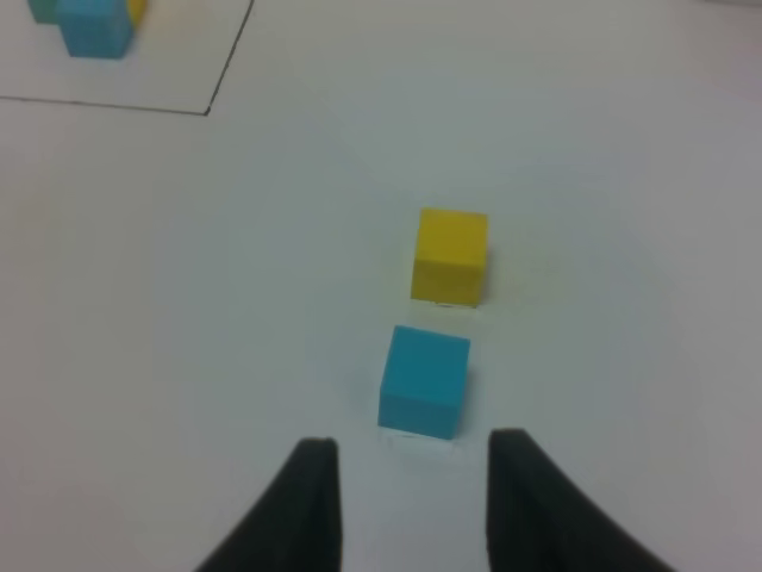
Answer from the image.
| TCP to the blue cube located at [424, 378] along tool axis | 221 mm |
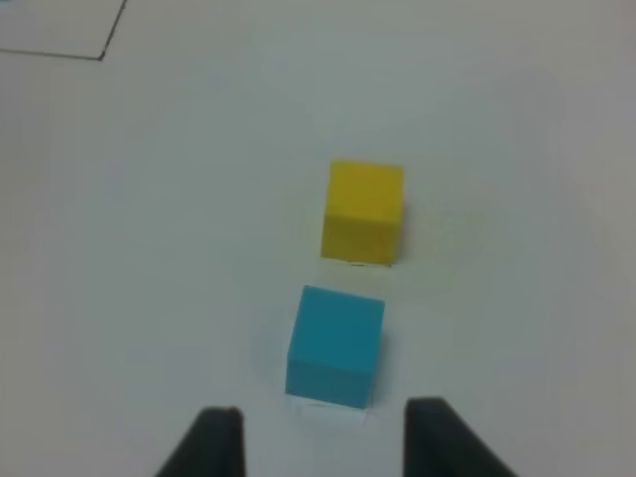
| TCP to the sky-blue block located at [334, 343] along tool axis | 220 mm |
